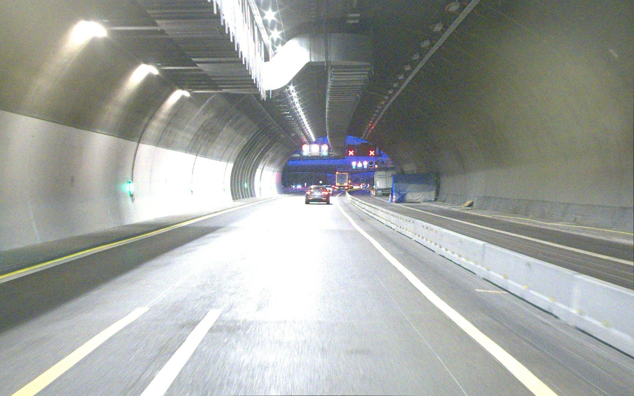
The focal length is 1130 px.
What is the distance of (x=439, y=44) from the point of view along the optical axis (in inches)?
1879

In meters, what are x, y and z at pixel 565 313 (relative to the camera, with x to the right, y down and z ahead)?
(2.80, 1.33, 12.62)

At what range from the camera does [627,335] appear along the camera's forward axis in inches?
398

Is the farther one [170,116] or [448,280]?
[170,116]

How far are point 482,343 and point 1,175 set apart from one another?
15411mm

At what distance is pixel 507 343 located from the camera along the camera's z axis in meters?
11.1

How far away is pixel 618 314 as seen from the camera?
1046cm

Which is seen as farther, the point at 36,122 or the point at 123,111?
the point at 123,111

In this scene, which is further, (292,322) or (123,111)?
(123,111)

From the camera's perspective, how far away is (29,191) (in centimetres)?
2628

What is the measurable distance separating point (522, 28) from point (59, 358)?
30.2m

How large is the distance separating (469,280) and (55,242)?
1290 cm

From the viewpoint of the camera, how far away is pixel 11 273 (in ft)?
61.5

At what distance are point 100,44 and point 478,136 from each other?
43.3m

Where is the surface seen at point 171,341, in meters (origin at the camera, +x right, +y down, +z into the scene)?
(-1.41, 1.43, 11.06)

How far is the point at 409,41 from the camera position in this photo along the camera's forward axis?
50504 mm

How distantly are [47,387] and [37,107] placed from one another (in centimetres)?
1790

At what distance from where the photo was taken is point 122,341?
439 inches

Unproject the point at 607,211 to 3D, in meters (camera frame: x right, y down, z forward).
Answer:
(10.21, 0.60, 39.46)

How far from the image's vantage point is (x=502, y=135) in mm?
60033

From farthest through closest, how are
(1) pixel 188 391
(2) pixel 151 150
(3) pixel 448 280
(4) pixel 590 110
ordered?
(2) pixel 151 150 → (4) pixel 590 110 → (3) pixel 448 280 → (1) pixel 188 391

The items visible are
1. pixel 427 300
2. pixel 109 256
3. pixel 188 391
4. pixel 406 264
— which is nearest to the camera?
pixel 188 391

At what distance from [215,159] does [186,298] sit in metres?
52.2
